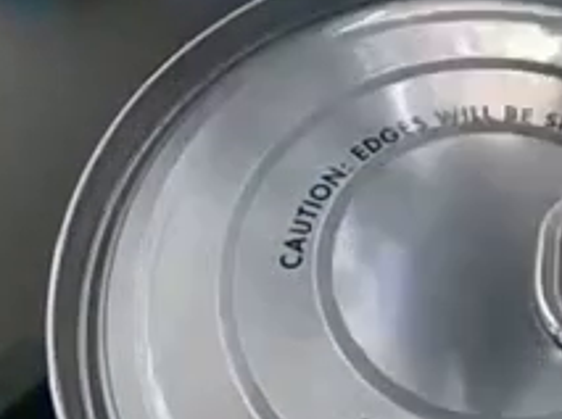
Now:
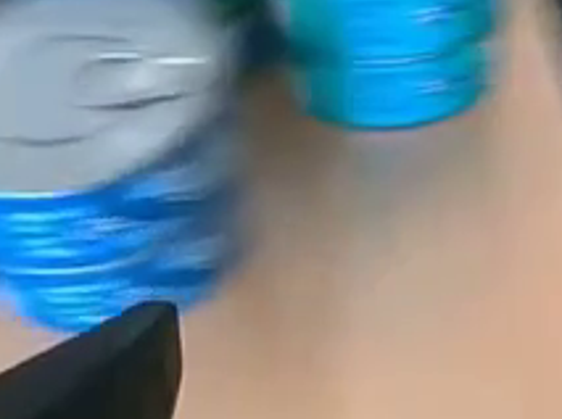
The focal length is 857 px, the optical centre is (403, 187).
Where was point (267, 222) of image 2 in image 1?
out of view
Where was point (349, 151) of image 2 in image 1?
out of view
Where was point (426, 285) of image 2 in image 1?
out of view
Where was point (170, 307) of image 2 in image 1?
on the gripper
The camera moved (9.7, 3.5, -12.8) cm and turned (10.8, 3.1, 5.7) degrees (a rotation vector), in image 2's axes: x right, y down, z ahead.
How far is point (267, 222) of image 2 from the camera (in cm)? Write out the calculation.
Same point in image 1: out of view, so can't triangulate
Depth by eye ≈ 26.7 cm
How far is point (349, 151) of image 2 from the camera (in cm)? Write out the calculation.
Same point in image 1: out of view, so can't triangulate
Depth by eye ≈ 28.6 cm
